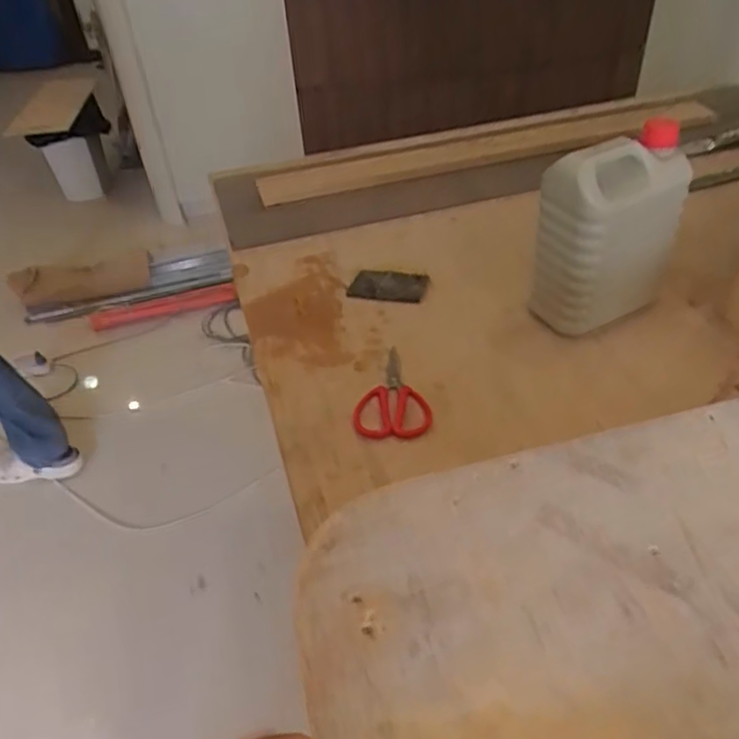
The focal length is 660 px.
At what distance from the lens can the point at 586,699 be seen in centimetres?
30.2

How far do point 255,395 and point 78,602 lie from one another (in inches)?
28.31

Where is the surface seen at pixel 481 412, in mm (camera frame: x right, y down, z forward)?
(138, 52, 809)

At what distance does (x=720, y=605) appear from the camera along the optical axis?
1.095 feet

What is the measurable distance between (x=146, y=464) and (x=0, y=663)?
2.029 ft

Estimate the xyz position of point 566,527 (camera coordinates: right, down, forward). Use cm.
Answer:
(11.2, 9.0, 37.5)

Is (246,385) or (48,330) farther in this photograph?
(48,330)

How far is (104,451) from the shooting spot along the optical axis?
6.024ft

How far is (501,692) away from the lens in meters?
0.308

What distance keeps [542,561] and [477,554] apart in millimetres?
35

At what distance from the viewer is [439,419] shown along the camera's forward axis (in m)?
0.809

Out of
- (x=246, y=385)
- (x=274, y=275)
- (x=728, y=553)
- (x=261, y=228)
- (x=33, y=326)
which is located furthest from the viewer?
(x=33, y=326)

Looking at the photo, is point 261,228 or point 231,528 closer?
point 261,228

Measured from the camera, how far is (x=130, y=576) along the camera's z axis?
171.7 centimetres

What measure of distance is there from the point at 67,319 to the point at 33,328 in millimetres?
117

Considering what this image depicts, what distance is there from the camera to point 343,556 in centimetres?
37.0

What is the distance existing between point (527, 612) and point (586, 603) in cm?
3.1

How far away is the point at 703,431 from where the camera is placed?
1.384 ft

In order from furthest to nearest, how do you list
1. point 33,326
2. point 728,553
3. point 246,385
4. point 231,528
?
point 33,326, point 246,385, point 231,528, point 728,553

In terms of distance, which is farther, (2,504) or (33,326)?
(33,326)

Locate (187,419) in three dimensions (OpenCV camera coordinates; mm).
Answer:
(-555, 151, 2003)

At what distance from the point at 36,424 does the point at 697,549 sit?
64.92 inches

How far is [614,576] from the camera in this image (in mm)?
349
